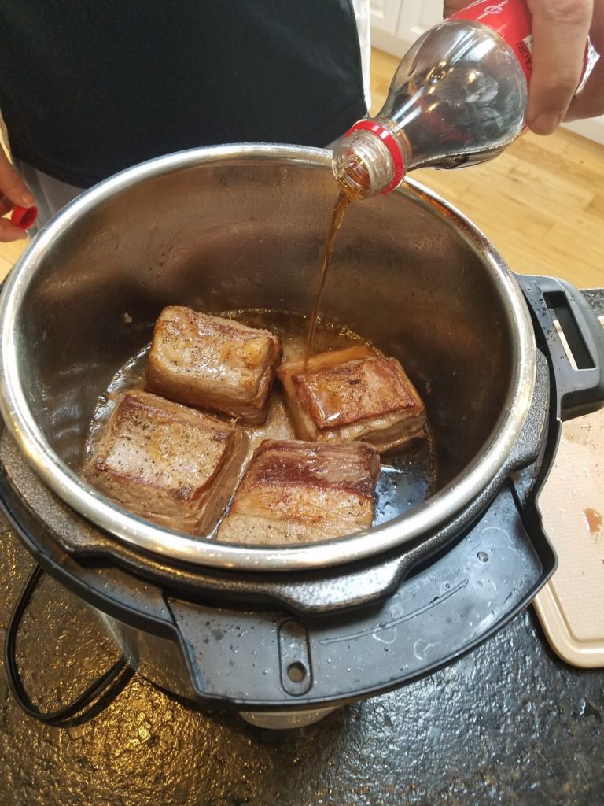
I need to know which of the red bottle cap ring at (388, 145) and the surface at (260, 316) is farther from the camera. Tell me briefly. It would be the surface at (260, 316).
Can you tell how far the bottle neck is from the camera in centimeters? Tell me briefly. The bottle neck sits about 32.4 centimeters away.
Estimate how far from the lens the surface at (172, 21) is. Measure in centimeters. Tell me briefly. 39.4 centimeters, roughly.
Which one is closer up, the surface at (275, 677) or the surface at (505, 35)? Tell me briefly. The surface at (275, 677), I think.
